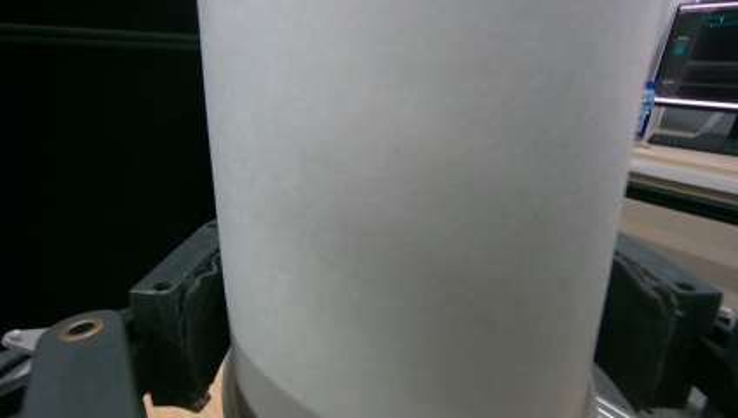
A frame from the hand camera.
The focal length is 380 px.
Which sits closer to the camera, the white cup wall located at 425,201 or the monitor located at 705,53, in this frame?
white cup wall
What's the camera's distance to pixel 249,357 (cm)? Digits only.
6.8
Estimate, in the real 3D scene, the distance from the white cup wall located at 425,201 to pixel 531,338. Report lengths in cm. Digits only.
2.8
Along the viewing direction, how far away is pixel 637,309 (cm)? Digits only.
6.9
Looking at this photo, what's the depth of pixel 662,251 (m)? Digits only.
1.215
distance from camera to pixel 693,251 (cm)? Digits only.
115.7
